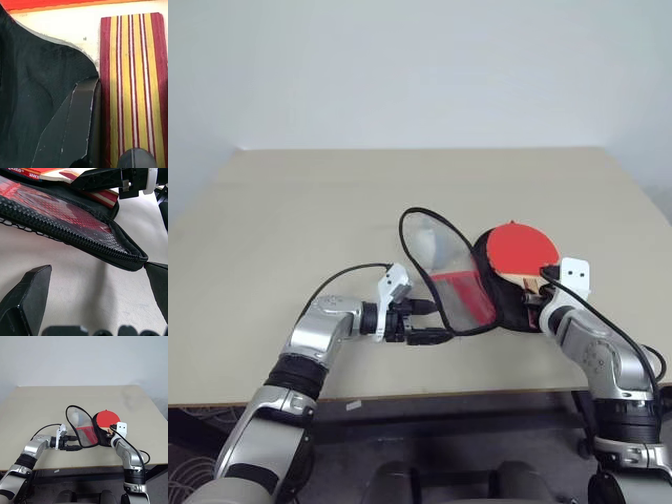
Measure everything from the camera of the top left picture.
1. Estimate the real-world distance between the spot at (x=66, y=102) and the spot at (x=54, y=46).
59 mm
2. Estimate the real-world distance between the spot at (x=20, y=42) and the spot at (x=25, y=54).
7 mm
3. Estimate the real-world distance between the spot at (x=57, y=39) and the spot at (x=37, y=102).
31 mm
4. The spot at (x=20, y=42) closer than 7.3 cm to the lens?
No
